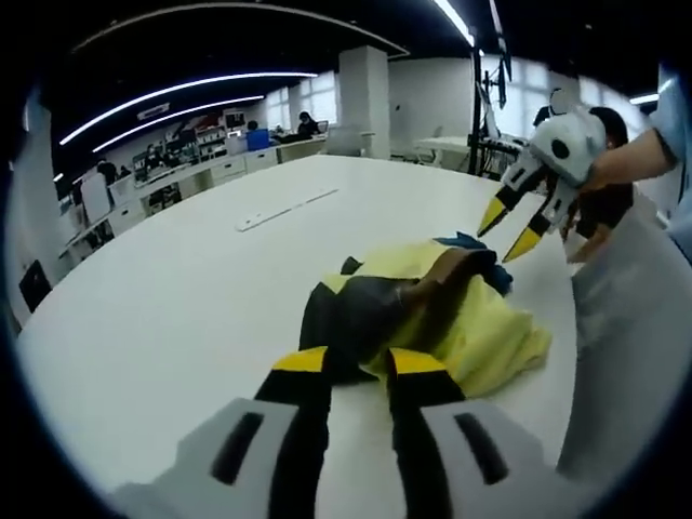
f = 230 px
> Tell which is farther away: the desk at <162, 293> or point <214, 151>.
point <214, 151>
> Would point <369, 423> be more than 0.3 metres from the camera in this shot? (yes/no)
no
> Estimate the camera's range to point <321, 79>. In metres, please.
about 4.383 metres
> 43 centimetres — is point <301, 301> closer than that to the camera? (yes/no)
yes
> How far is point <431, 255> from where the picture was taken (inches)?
about 7.6 inches
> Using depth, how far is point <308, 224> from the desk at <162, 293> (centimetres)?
about 30.5 centimetres
